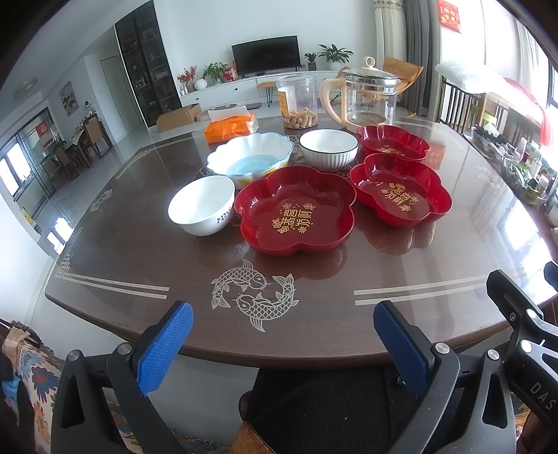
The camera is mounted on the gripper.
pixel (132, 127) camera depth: 3233mm
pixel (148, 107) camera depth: 2503mm
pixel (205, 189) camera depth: 349mm
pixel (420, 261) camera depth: 257mm
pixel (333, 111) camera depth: 504mm
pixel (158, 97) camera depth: 2390mm
